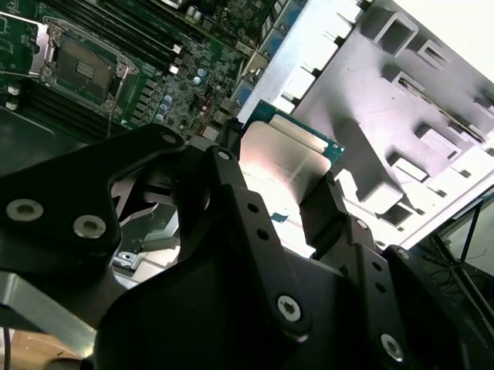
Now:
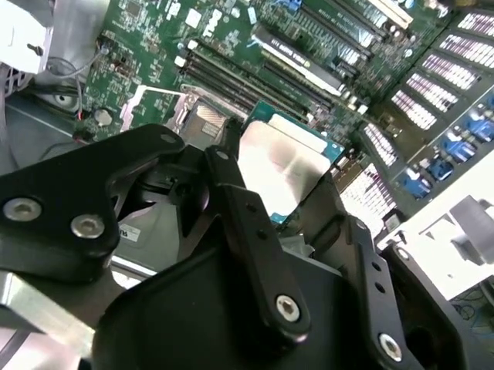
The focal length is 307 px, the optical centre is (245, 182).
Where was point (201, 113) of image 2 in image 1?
[70, 50]
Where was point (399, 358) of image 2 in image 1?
on the gripper
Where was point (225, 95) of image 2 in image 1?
[90, 29]
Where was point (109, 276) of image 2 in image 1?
on the gripper
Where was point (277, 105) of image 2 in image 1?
[147, 38]
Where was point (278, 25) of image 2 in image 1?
out of view
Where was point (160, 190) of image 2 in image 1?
on the gripper
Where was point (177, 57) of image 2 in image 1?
out of view
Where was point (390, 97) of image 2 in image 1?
[262, 26]
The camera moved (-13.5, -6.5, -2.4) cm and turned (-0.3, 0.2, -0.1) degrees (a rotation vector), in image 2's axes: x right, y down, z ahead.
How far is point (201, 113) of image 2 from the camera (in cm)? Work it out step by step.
Match in image 1: (70, 50)
Lens distortion: small
Without the rotation = (70, 50) rotated by (0.3, -0.2, 0.1) degrees = (68, 48)
Shift in x = 68 - 201 = -133 px
Pixels from centre = 68 - 245 = -177 px
Depth = (focal length · move right - pixels from centre · move ahead) / shift = (307 · (-13.5) - (-177) · (-2.4)) / (-133) = (-4144.5 - 424.8) / (-133) = -4569.3 / (-133) = 34.4 cm
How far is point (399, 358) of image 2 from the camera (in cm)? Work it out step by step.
Match in image 1: it moves with the camera, so can't triangulate
Depth ≈ 6.7 cm
